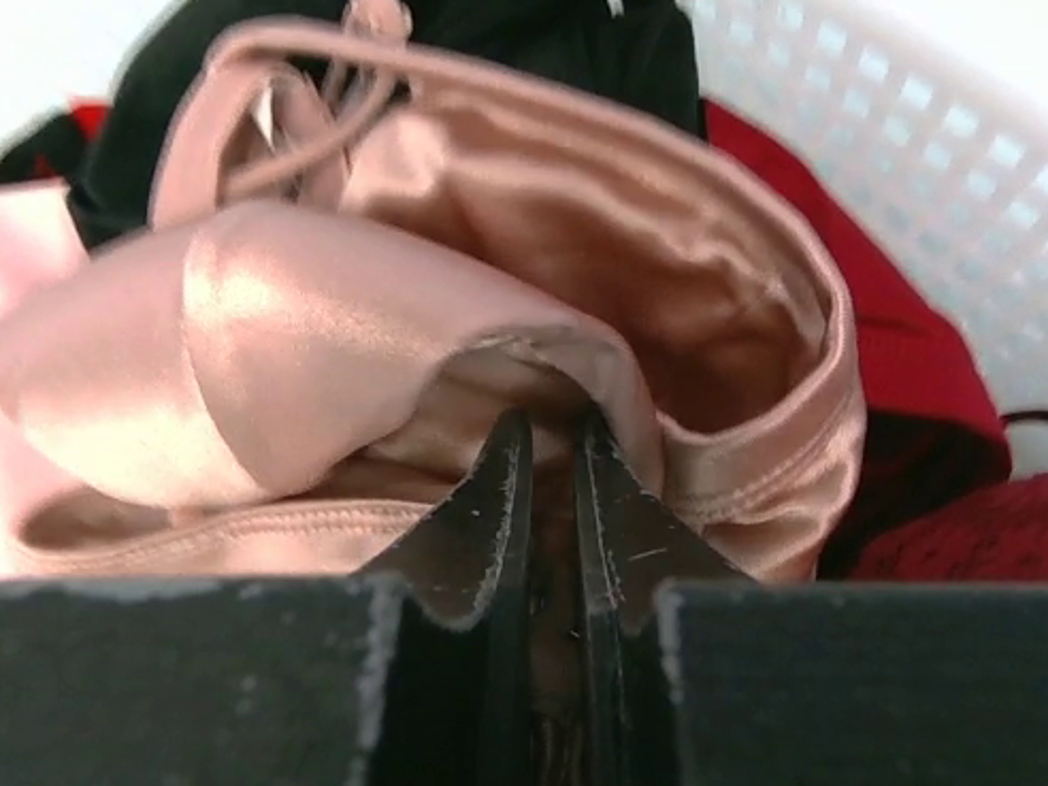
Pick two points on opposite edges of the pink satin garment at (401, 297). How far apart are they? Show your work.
Actual size ≈ 15.1 cm
Opposite edges: (33, 293), (849, 304)
Size in pixels = sqrt((849 - 33)^2 + (304 - 293)^2) = 816 px
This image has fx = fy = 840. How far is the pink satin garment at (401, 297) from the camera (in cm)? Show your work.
Distance = focal length * actual size / size in pixels = 840 * 15.1 / 816 = 15.5 cm
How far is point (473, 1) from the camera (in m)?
0.188
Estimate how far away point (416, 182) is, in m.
0.156
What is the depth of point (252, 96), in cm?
17.5
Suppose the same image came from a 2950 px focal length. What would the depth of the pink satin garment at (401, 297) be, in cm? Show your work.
Distance = focal length * actual size / size in pixels = 2950 * 15.1 / 816 = 54.6 cm
